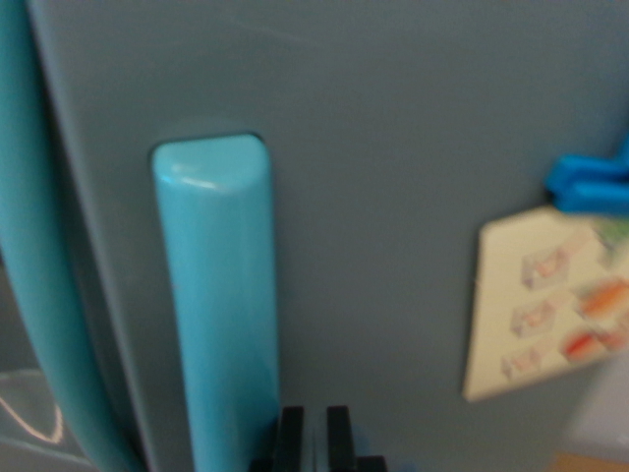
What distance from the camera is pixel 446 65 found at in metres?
0.121

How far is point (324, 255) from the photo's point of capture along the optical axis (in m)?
0.142

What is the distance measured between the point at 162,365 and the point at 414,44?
93mm

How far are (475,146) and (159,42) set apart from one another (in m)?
0.070

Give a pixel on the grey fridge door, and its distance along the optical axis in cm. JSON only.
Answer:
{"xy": [393, 197], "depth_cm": 13.7}

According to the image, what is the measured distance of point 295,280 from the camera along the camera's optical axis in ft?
0.472

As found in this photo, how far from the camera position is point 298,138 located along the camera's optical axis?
12.2cm

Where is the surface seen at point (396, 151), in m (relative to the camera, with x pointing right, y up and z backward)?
(0.017, 0.020, -0.130)

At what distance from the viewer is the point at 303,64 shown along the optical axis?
0.374ft

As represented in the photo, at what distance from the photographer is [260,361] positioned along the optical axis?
13.4cm

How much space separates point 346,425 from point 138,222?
0.065 metres

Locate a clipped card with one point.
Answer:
[545,300]

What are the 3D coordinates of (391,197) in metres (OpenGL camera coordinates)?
(0.017, 0.010, -0.137)

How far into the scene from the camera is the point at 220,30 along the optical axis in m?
0.107

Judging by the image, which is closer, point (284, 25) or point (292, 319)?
point (284, 25)

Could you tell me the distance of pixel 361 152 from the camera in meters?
0.128
